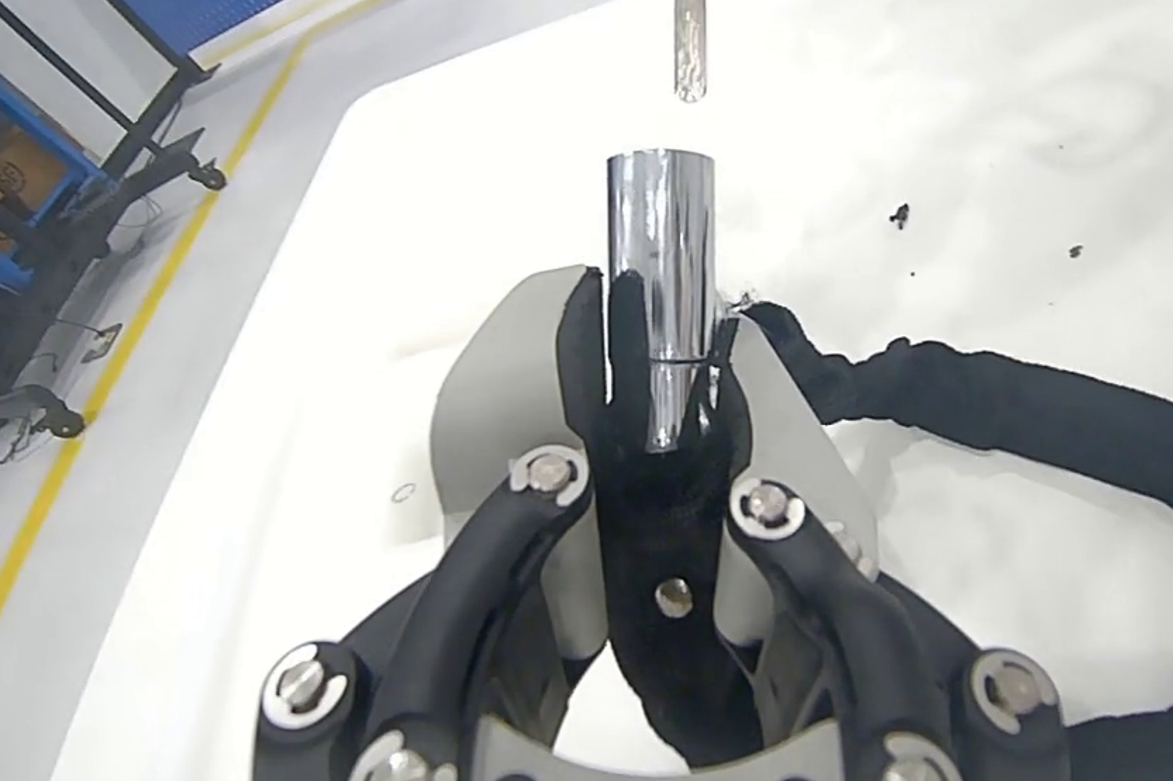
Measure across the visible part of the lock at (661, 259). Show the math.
Actual span ≈ 5.3 cm
Edges: (659, 148), (667, 449)
Span in pixels = √((667 − 659)² + (449 − 148)²) = 301 px
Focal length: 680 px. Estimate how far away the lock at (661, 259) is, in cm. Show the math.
Depth = focal length × actual span ÷ span in pixels = 680 × 5.3 ÷ 301 = 12.0 cm
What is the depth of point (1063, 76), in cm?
33.1
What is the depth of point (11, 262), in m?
2.223
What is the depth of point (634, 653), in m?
0.111
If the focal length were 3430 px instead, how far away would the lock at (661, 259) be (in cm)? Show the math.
Depth = focal length × actual span ÷ span in pixels = 3430 × 5.3 ÷ 301 = 60.4 cm
